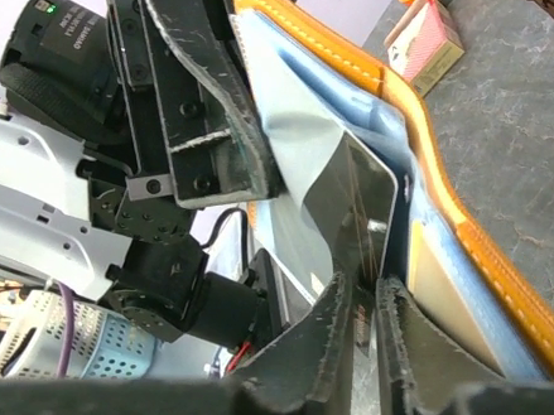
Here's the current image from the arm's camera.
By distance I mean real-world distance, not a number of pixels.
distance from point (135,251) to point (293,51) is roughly 0.368 meters
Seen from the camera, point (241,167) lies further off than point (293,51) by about 0.044 meters.
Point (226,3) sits 0.215 meters from the camera.
